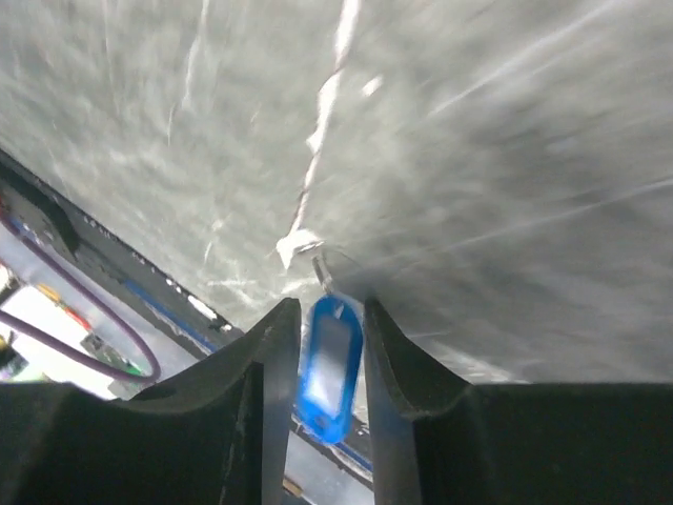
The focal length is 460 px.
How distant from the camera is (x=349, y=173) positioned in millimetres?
110

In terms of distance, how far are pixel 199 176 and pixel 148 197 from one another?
0.053 m

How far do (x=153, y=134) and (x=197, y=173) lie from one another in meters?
0.019

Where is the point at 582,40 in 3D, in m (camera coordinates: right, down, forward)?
(0.034, -0.030, 0.062)

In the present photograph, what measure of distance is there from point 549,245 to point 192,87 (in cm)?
9.8

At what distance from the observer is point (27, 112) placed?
208 mm

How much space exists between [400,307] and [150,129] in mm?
101

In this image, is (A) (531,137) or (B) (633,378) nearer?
(A) (531,137)

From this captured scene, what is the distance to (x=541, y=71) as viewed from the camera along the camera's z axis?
0.068 meters

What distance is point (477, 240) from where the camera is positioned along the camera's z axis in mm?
101

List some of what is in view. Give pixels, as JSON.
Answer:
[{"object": "small silvery metal ring", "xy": [321, 271]}]

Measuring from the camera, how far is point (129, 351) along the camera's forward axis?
2.099 feet

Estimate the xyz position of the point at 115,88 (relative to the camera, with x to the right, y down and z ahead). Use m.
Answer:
(-0.071, -0.053, 0.148)

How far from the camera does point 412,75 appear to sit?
3.22 inches

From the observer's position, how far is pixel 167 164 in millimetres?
164

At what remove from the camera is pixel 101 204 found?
24.2cm

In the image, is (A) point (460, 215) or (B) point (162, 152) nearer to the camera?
(A) point (460, 215)
